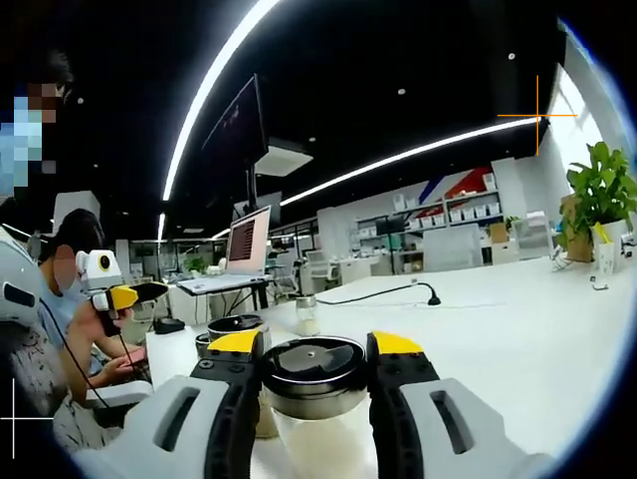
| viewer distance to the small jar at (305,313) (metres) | 0.421 |
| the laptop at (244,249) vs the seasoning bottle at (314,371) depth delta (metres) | 0.718 |
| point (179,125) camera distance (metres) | 2.244 |
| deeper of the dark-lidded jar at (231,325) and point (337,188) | point (337,188) |
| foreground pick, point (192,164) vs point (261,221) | point (261,221) |
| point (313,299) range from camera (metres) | 0.436 |
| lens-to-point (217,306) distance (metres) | 1.858 |
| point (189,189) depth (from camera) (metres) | 4.195 |
